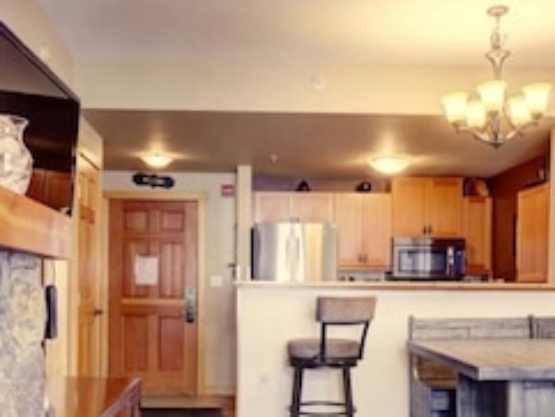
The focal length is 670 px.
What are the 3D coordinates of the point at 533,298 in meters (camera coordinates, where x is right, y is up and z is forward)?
(1.77, -0.65, 4.71)

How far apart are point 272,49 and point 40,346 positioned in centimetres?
302

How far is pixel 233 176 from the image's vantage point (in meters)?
6.87

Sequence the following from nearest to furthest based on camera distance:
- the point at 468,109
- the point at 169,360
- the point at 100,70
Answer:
1. the point at 468,109
2. the point at 100,70
3. the point at 169,360

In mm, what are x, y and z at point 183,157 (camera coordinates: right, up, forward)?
(-841, 413, 6003)

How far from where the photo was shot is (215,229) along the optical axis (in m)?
6.78

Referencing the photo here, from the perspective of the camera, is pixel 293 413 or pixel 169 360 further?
pixel 169 360

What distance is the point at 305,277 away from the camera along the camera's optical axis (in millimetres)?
5808

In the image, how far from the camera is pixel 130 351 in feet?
21.3

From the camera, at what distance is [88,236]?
4.79 meters

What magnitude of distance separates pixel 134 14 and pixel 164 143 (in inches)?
69.6

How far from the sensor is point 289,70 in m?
4.54

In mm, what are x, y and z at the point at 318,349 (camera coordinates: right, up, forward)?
(248, -865, 4014)

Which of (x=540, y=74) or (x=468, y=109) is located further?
(x=540, y=74)

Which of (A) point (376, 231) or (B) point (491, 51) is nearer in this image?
(B) point (491, 51)

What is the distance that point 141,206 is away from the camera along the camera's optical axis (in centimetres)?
668

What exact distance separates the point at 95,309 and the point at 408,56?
2.94 metres

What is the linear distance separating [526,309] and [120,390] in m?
3.18

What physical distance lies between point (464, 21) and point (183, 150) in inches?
102

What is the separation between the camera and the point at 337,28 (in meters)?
4.01

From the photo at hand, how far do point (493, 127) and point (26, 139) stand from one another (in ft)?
8.37

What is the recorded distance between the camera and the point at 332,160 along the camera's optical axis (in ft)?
20.4

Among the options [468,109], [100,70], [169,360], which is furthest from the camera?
[169,360]
